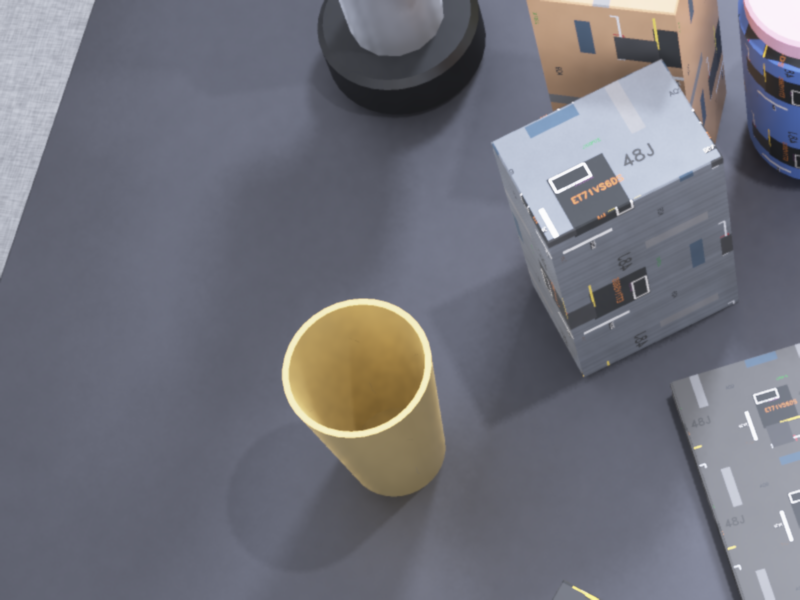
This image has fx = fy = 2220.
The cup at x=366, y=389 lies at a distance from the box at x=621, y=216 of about 18.9 cm.
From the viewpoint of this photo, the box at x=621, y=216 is 104.4 cm away.
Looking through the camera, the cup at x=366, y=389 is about 115.9 cm away.
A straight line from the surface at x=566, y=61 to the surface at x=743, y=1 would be 9.8 cm long.
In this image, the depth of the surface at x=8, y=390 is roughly 123.3 cm.
